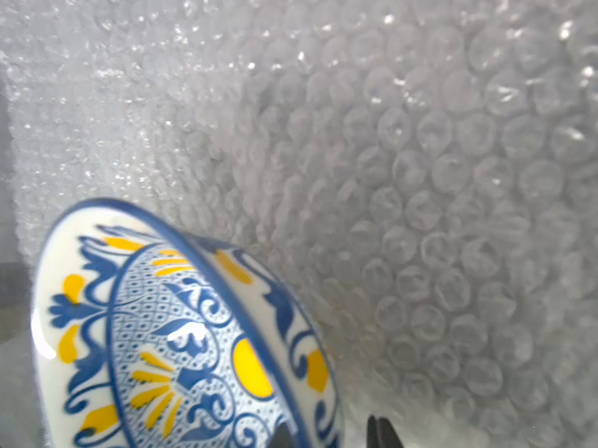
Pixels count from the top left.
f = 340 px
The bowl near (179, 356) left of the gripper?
Yes.
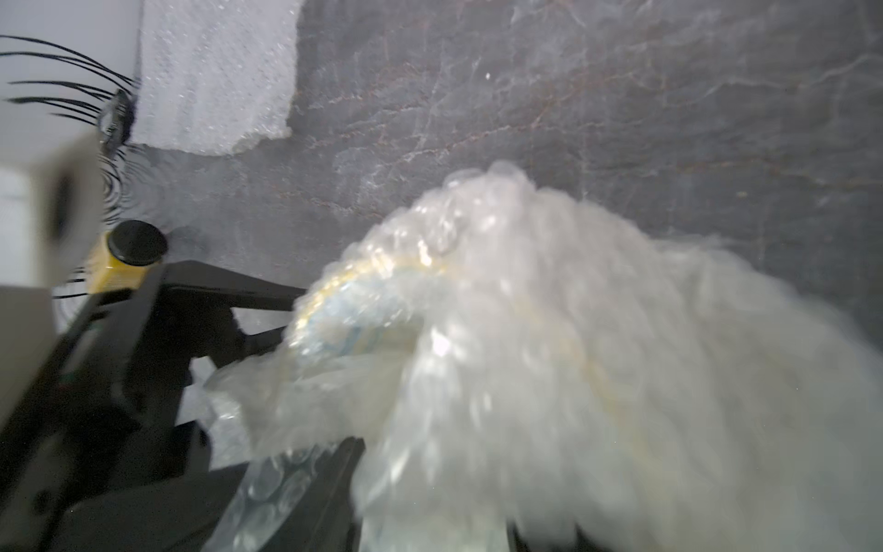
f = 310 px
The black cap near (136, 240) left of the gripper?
Yes.
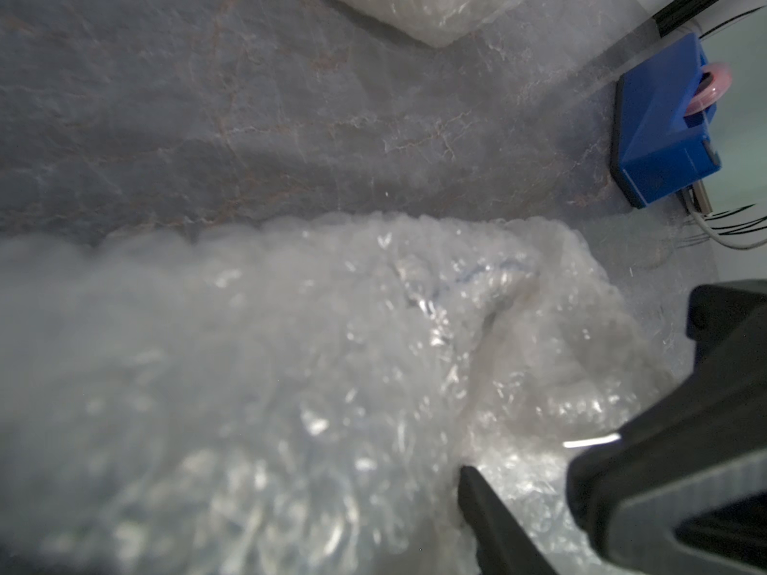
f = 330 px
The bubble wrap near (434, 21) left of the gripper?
No.
